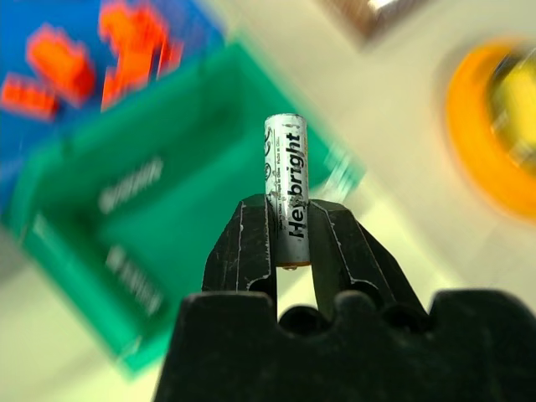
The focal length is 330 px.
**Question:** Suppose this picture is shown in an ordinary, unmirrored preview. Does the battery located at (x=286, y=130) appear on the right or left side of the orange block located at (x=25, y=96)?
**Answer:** Right.

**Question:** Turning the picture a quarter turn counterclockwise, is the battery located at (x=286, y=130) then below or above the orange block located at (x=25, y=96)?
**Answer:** Above.

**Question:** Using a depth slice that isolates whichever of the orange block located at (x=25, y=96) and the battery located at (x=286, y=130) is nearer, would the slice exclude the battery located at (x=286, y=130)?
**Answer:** No.

